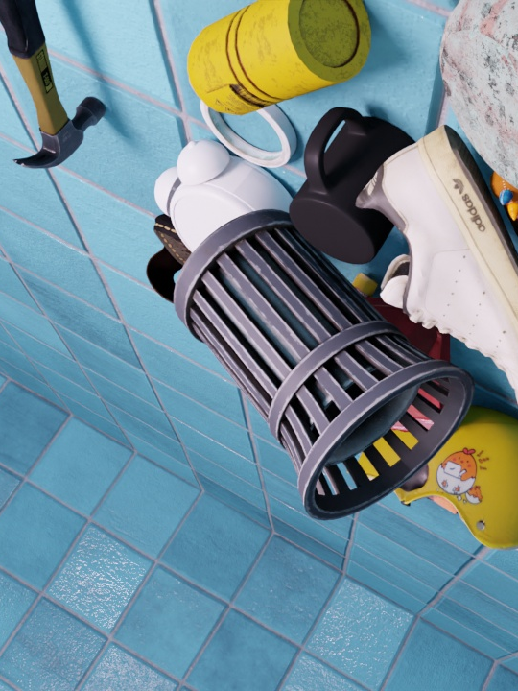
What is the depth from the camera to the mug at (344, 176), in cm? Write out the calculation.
Edges: (366, 116), (331, 256)
Real span parallel to the image plane: about 11.3 cm
Span in pixels = sqrt((366 - 331)^2 + (256 - 116)^2) = 144 px
Focal length: about 880 px
Depth = focal length * real span / span in pixels = 880 * 11.3 / 144 = 69.1 cm
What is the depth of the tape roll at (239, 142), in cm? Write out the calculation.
Edges: (209, 129), (296, 132)
Real span parallel to the image plane: about 7.6 cm
Span in pixels = sqrt((296 - 209)^2 + (132 - 129)^2) = 87 px
Depth = focal length * real span / span in pixels = 880 * 7.6 / 87 = 76.9 cm
